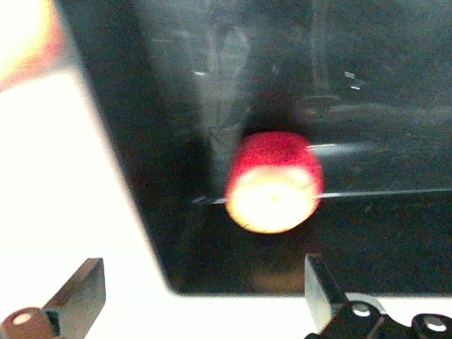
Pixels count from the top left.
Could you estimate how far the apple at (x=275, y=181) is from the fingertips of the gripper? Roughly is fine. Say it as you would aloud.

nine centimetres

